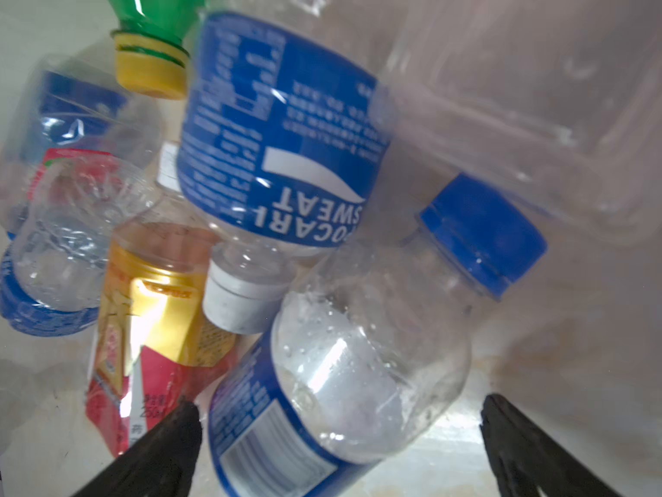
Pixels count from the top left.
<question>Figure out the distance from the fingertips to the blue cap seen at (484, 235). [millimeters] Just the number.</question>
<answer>68</answer>
